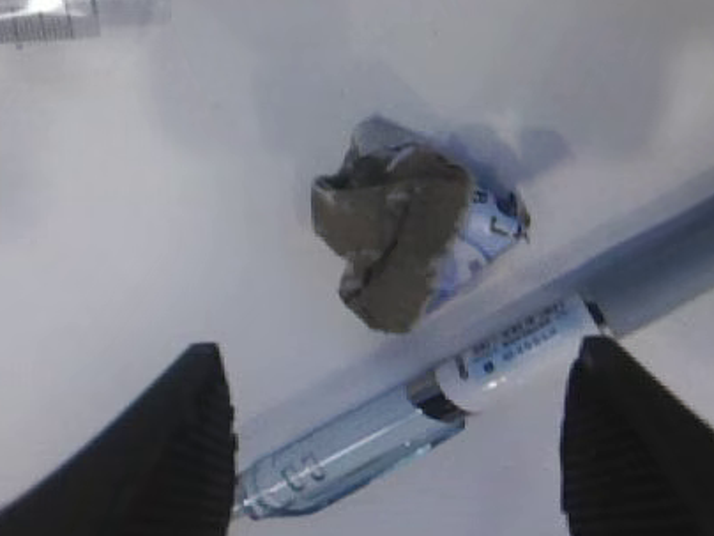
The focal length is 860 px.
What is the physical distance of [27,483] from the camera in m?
0.205

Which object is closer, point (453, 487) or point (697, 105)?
point (697, 105)

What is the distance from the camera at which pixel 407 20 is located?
0.534 ft

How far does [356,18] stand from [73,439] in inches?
4.38

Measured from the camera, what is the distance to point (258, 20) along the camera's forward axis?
0.166 meters

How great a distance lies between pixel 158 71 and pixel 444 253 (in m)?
0.068

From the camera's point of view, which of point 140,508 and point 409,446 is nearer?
point 140,508

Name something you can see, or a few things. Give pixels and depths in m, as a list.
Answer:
- blue-grey pen (541,335): 0.172 m
- crumpled paper (402,232): 0.152 m

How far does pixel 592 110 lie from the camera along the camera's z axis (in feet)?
0.542

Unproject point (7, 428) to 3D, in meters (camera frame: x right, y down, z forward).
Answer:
(-0.076, 0.035, 0.200)

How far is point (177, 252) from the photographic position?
183mm

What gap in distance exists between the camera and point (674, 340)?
0.179 meters

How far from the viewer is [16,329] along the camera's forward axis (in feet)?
0.631

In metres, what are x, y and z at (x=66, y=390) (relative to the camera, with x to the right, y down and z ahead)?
(-0.063, 0.026, 0.196)

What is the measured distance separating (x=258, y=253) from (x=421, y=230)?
44 mm

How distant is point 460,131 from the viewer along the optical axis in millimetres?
169

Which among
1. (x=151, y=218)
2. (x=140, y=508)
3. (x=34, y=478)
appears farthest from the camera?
(x=34, y=478)

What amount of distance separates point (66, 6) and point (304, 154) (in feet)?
0.174
